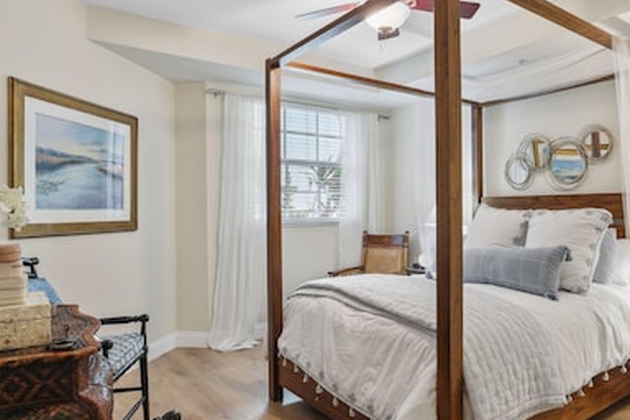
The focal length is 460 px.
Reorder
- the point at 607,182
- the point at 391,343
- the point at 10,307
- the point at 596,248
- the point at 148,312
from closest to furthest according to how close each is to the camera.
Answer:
the point at 10,307 → the point at 391,343 → the point at 596,248 → the point at 607,182 → the point at 148,312

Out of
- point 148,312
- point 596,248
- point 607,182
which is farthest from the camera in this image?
point 148,312

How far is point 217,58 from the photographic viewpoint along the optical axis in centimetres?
382

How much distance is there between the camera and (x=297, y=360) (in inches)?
108

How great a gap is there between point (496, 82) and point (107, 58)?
2.96m

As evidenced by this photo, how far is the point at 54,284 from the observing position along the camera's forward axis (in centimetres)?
326

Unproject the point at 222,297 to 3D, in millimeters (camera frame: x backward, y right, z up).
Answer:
(-4244, -807, -793)

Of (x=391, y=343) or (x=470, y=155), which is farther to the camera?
(x=470, y=155)

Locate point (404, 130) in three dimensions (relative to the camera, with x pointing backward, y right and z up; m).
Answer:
(-5.21, 1.05, 0.91)

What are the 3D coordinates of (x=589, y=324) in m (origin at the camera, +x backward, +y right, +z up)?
(-2.36, 1.51, -0.62)

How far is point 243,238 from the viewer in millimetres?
4336

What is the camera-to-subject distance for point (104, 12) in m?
3.46

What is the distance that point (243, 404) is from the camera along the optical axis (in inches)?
119

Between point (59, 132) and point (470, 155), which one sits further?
point (470, 155)

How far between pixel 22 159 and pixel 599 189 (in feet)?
13.1

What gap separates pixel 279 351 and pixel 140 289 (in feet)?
5.01

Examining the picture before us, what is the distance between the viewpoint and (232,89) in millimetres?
4326

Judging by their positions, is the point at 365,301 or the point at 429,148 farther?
the point at 429,148

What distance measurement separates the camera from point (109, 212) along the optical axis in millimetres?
3651

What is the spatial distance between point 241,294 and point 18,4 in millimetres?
2649

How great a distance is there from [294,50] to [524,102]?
2282 mm

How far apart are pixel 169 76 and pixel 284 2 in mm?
1399

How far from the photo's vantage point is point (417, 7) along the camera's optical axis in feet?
8.29
